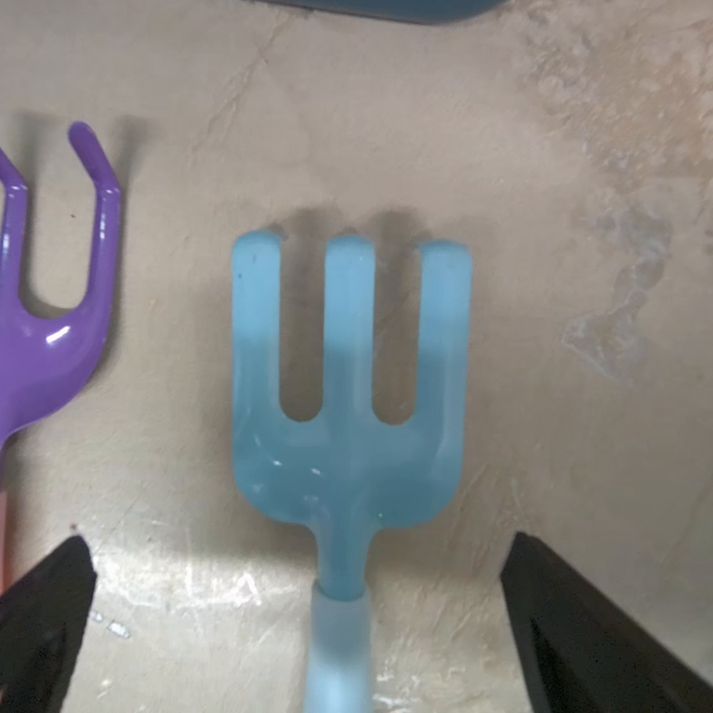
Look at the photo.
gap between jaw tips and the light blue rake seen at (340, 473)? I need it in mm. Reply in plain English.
The gap from the gripper tips to the light blue rake seen at (340, 473) is around 30 millimeters.

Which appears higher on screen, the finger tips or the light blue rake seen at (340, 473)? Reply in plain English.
In the photo, the light blue rake seen at (340, 473) appears higher than the finger tips.

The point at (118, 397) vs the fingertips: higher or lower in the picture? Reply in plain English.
In the picture, the point at (118, 397) appears higher than the fingertips.

